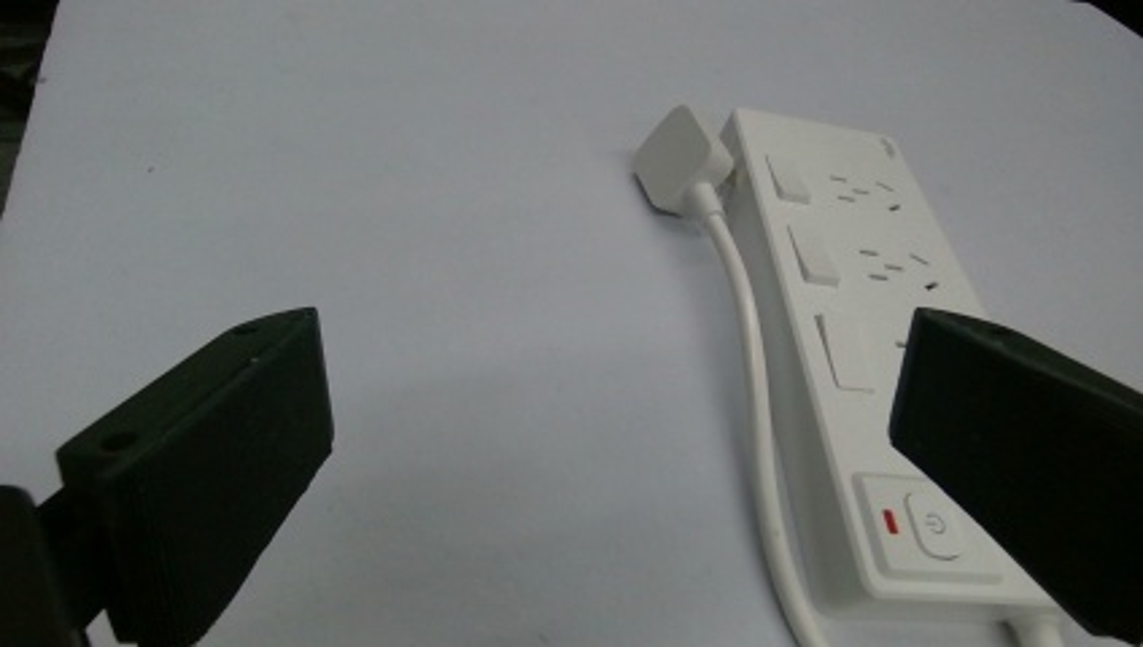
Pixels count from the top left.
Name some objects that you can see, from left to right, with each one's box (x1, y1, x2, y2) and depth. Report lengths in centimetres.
- white power plug: [634, 105, 828, 647], 24.3 cm
- white power strip: [722, 111, 1057, 620], 23.3 cm

